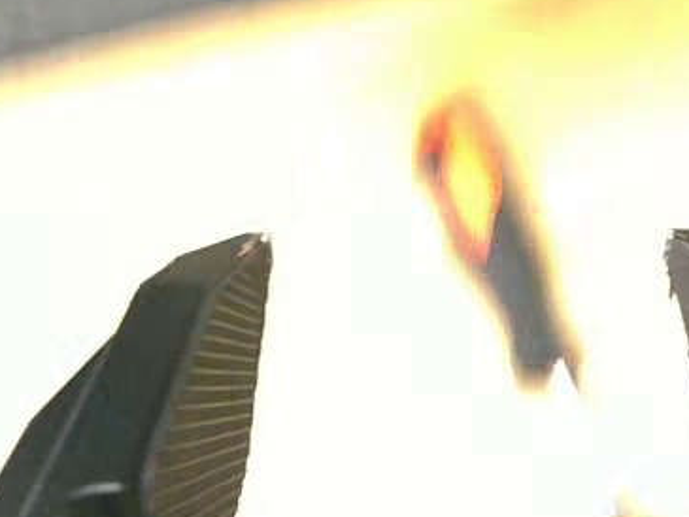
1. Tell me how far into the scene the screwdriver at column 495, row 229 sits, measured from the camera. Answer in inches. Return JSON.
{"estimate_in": 8.1}
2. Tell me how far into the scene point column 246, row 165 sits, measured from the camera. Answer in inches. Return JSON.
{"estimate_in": 10.0}
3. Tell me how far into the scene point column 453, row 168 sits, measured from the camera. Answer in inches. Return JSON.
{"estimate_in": 8.3}
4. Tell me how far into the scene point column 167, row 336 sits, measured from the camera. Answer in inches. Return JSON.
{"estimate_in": 3.0}
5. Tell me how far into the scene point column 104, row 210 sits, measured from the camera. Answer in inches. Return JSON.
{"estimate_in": 10.6}
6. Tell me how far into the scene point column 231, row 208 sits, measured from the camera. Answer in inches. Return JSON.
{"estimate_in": 9.8}
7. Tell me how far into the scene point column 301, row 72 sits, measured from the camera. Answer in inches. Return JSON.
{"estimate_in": 10.2}
